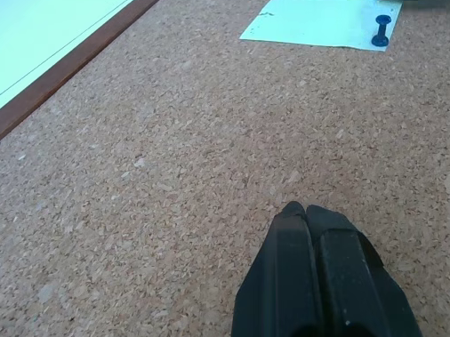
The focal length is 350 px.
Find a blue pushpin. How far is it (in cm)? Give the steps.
Pixel: (379, 39)
Edges: (379, 46), (382, 15)
Apparent size = √((382 − 379)² + (46 − 15)²) = 31 px
True size ≈ 1.3 cm
Distance from the camera = focal length × true size / apparent size = 350 × 1.3 / 31 = 14.7 cm
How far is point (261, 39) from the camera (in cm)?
18.0
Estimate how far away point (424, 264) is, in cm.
9.4
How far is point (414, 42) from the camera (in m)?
0.158
